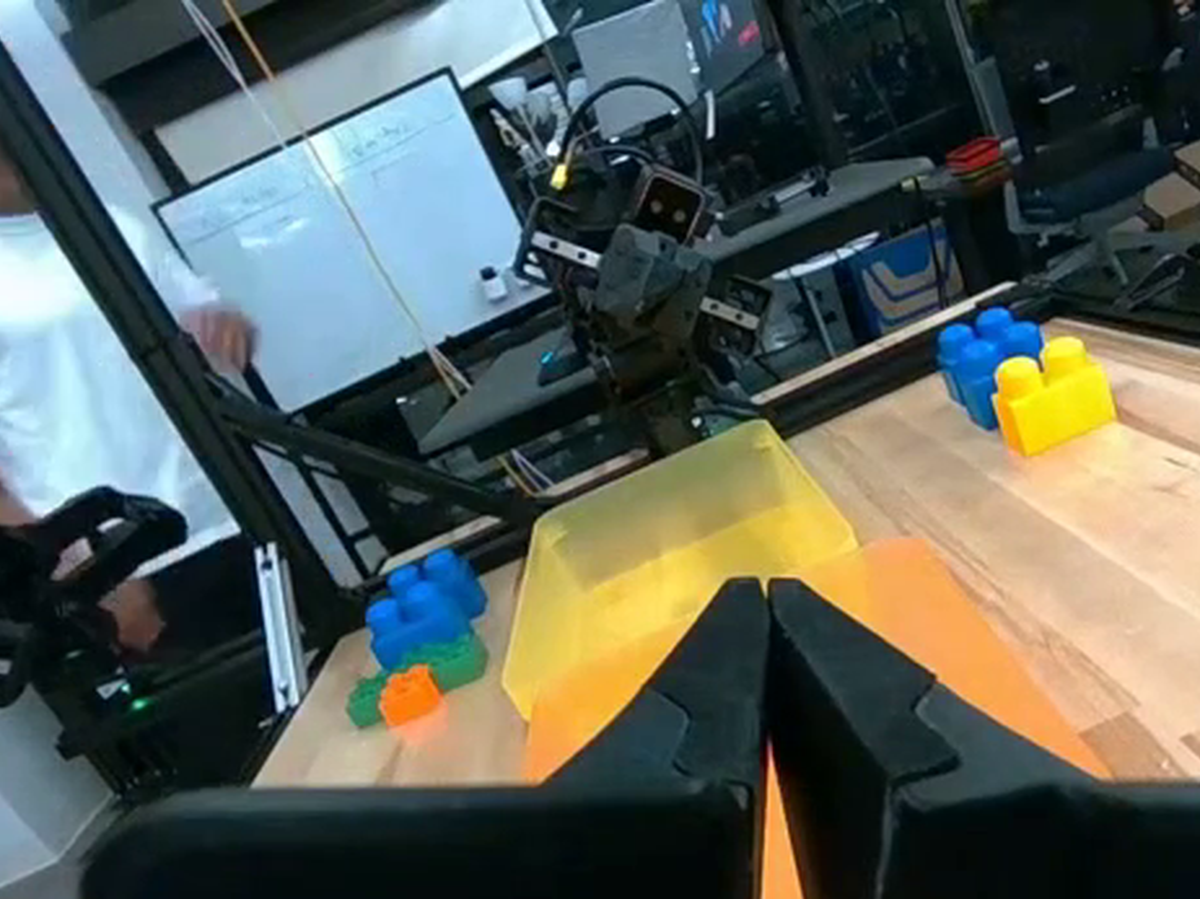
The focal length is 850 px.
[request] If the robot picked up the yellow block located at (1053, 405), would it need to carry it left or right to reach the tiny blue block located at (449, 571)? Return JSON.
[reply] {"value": "left"}
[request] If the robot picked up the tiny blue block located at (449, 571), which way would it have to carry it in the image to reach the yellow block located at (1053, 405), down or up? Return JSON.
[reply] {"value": "up"}
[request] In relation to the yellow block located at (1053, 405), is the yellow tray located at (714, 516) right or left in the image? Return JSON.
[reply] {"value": "left"}
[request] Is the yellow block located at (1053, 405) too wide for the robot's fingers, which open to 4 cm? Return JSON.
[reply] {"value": true}
